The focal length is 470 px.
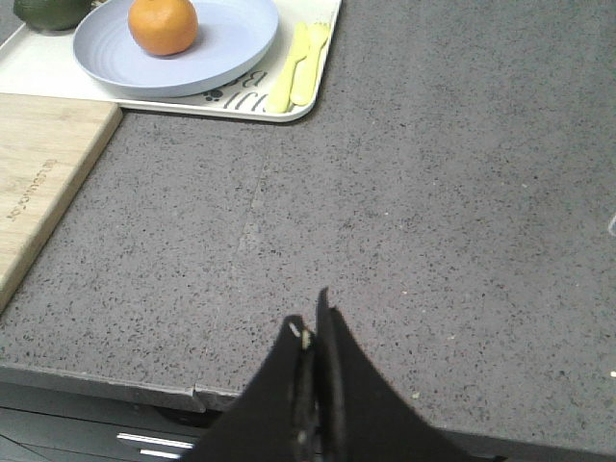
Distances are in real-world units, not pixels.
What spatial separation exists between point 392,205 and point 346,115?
0.121 meters

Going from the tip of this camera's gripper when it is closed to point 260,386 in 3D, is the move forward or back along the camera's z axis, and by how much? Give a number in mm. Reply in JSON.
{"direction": "back", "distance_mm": 35}

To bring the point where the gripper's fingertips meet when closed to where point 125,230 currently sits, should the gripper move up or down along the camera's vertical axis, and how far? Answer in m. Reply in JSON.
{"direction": "up", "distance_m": 0.023}

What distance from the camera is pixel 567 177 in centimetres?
40.7

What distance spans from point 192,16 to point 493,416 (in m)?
0.464

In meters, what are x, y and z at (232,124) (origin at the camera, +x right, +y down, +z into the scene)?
(-0.072, -0.094, 0.468)

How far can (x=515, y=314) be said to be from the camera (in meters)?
0.330

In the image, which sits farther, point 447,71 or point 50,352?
point 447,71

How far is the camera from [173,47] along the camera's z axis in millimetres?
512

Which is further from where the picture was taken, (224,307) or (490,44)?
(490,44)

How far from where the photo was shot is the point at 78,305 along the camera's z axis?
0.351m

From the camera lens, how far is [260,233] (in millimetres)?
383

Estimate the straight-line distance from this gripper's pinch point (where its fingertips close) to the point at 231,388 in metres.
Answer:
0.211

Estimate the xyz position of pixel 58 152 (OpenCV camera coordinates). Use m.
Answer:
(-0.224, -0.061, 0.434)

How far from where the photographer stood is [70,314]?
1.136 ft

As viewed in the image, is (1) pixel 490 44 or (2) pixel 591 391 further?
(1) pixel 490 44

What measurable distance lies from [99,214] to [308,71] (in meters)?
0.254

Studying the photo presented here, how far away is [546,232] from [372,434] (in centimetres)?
35.4

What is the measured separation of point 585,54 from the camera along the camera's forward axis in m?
0.516

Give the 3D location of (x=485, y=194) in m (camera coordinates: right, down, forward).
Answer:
(0.151, -0.021, 0.398)

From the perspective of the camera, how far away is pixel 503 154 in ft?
1.402

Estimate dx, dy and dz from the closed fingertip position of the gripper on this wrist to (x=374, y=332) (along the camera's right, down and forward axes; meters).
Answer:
(0.045, 0.045, 0.209)

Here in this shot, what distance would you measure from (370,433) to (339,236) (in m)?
0.312

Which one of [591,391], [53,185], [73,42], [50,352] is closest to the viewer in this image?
[591,391]

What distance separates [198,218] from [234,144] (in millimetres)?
91

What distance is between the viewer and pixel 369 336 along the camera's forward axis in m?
0.324

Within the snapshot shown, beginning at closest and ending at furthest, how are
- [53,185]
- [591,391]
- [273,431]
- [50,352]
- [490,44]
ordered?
1. [273,431]
2. [591,391]
3. [50,352]
4. [53,185]
5. [490,44]
